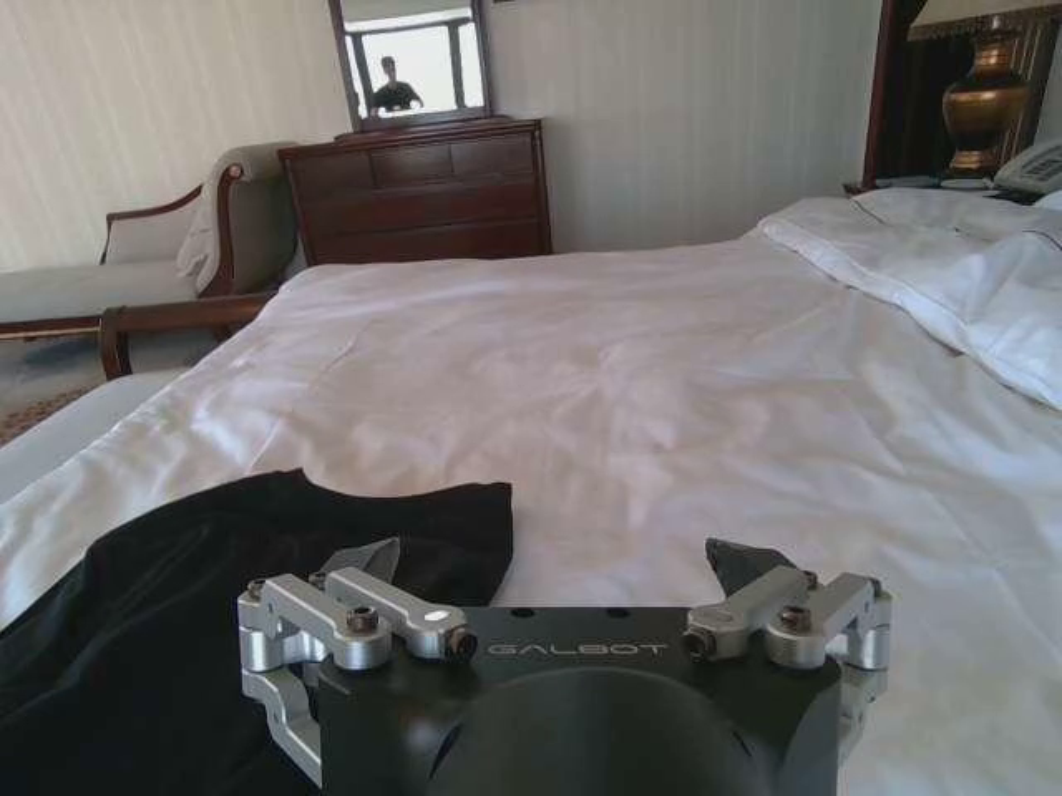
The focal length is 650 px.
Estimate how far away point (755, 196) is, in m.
3.292
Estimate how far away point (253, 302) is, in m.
1.555
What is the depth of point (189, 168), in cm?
333.3
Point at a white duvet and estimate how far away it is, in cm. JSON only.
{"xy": [669, 398], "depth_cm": 70.9}
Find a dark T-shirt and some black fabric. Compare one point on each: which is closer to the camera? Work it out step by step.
Dark T-shirt: pixel (392, 98), depth: about 312.8 cm
Black fabric: pixel (123, 700), depth: about 39.8 cm
Depths: 39.8 < 312.8
Answer: black fabric
